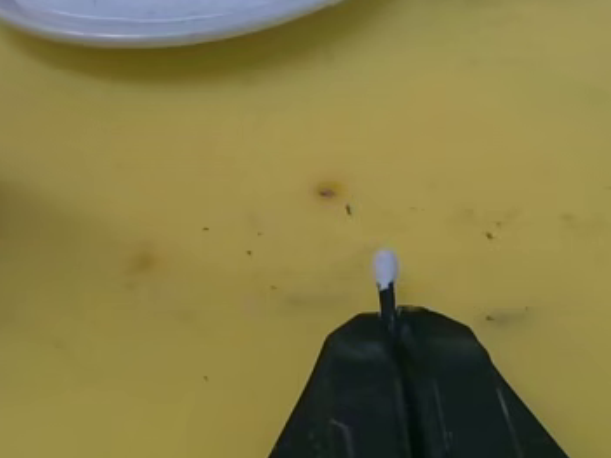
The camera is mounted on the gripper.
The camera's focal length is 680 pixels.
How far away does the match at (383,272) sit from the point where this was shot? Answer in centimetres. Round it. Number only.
11

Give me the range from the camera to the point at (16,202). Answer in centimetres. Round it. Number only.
14

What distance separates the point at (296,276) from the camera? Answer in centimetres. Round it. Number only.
12

